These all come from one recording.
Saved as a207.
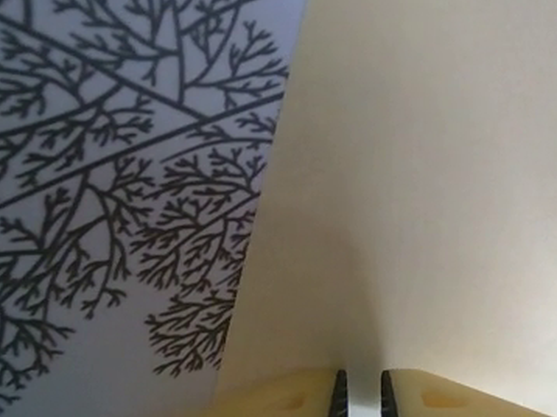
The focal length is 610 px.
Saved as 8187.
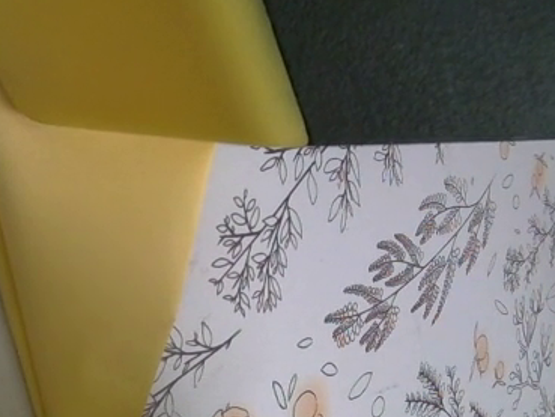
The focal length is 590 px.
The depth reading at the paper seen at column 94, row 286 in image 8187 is 8.8 cm.
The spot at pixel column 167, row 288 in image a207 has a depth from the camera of 7.4 cm.
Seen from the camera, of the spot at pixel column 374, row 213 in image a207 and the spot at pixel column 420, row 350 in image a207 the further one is the spot at pixel column 420, row 350 in image a207.
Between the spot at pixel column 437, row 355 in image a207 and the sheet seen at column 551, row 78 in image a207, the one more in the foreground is the sheet seen at column 551, row 78 in image a207.
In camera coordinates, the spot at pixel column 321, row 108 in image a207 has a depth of 7.3 cm.
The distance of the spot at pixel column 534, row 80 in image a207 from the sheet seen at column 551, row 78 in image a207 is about 0.4 cm.
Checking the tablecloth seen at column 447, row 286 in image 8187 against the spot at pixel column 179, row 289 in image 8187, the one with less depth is the spot at pixel column 179, row 289 in image 8187.
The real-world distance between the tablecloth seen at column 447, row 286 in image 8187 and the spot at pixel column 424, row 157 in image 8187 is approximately 4.1 cm.
